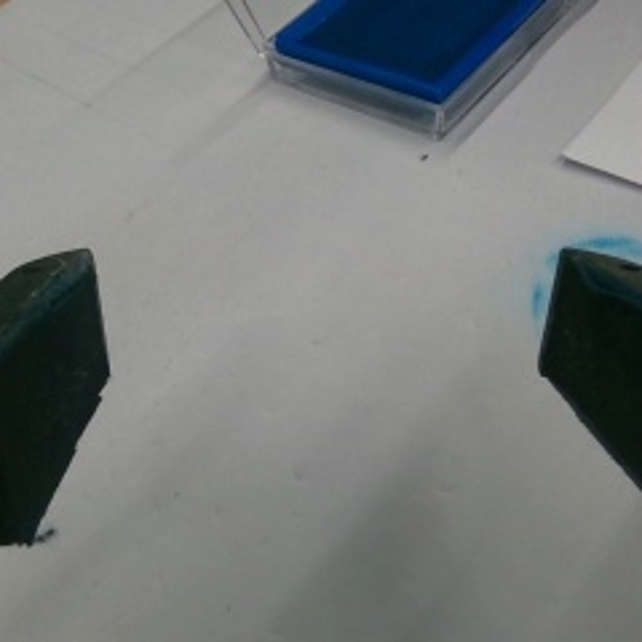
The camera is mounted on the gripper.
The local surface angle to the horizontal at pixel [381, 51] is 1°.
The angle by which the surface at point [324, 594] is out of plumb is 90°.
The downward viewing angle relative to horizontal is 55°.
